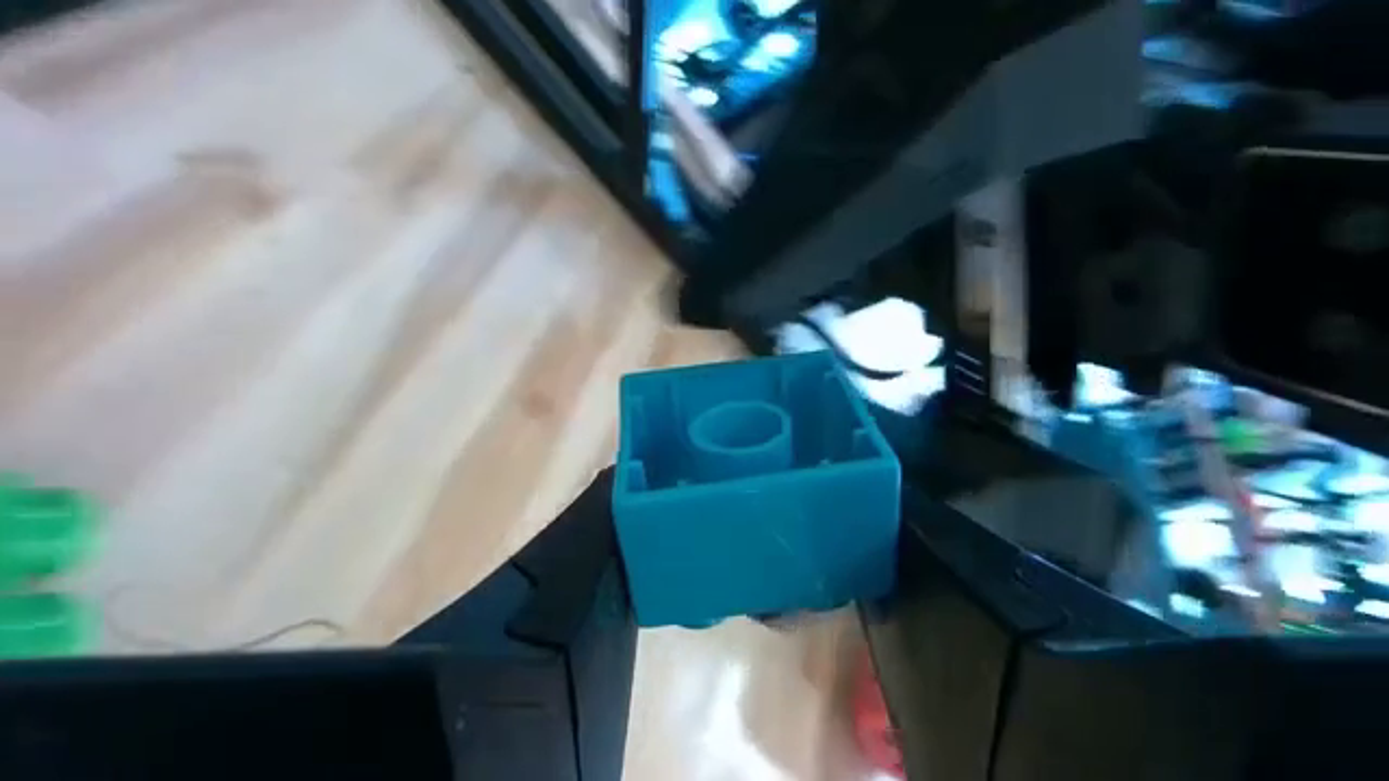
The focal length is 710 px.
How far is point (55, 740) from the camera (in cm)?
3.5
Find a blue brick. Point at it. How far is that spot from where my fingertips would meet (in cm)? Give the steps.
Where the fingertips would meet: at (760, 509), depth ≈ 10.9 cm
Blue brick: at (734, 487), depth ≈ 8.0 cm
Forward = object depth − fingertip depth = 8.0 − 10.9 = -2.9 cm
Right of the fingertips ≈ -0.6 cm
Down from the fingertips ≈ -0.7 cm
Distance = √(forward² + right² + down²) = √((-2.9)² + (-0.6)² + (-0.7)²) = 3.0 cm
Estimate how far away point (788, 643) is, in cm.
48.4
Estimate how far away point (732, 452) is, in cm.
8.8
